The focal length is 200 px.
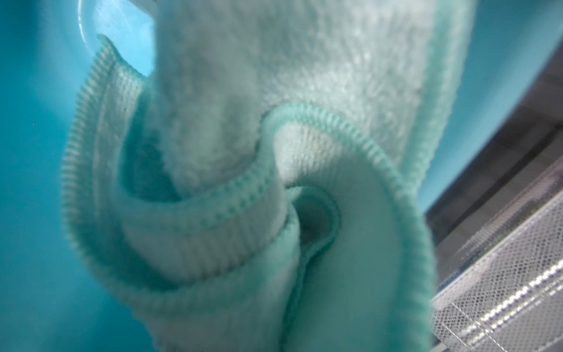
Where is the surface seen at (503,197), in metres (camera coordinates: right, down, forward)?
(0.456, 0.046, 0.392)

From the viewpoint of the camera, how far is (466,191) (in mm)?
423

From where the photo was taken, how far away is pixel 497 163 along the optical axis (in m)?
0.401

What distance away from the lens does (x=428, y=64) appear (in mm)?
50

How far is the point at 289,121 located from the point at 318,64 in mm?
16

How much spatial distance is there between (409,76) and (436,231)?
53.6cm

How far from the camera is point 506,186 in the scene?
15.40 inches

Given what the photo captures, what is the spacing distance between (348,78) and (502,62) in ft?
0.133

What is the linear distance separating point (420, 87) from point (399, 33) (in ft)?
0.047

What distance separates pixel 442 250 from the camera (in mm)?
436

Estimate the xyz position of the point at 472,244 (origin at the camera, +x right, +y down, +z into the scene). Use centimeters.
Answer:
(36.1, 12.0, 35.8)

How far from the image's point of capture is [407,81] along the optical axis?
52 mm

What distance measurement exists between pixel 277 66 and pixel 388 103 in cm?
3.2

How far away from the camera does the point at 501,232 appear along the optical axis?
1.019 ft

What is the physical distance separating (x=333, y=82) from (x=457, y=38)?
3.0 cm

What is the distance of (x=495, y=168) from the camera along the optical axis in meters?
0.402

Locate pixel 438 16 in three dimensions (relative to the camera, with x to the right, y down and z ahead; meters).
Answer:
(0.039, -0.035, 0.047)

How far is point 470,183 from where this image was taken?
0.420m
